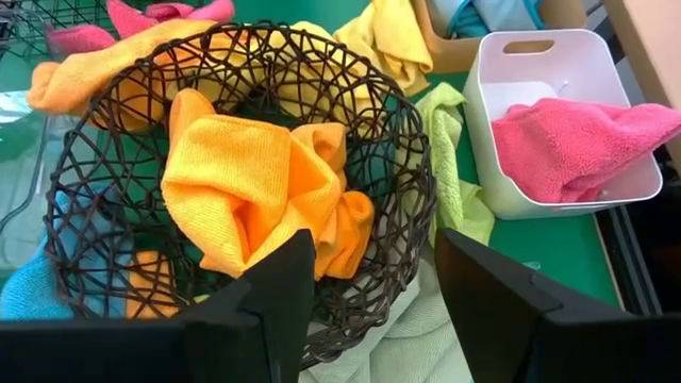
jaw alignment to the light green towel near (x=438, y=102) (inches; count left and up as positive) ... -3.2, 0.8
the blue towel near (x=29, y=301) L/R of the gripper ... left
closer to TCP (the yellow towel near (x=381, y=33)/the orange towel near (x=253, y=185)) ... orange towel
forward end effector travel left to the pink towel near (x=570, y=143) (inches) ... 7.5
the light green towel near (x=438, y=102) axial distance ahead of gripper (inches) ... 9.3
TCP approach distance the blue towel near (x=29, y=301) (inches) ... 3.6
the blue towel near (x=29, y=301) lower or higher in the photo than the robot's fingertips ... lower
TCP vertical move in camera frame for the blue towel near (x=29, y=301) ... down
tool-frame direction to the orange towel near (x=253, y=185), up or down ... down
